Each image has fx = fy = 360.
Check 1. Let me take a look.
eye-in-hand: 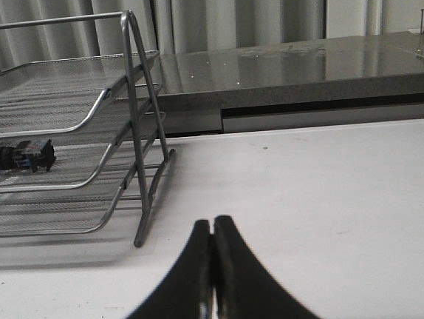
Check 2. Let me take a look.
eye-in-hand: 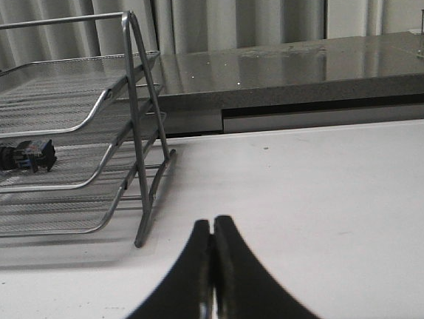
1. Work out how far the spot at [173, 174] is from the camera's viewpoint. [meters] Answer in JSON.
{"estimate_m": 0.611}
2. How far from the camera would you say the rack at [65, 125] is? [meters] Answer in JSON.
{"estimate_m": 0.395}
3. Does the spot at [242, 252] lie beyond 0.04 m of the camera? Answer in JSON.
{"estimate": true}
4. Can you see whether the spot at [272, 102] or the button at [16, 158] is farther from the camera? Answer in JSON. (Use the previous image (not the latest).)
{"estimate": "spot at [272, 102]"}
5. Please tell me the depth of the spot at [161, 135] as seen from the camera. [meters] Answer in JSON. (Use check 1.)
{"estimate_m": 0.619}
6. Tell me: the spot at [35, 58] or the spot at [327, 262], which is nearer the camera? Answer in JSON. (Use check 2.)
{"estimate": "spot at [327, 262]"}
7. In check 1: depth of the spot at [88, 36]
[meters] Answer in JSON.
{"estimate_m": 1.281}
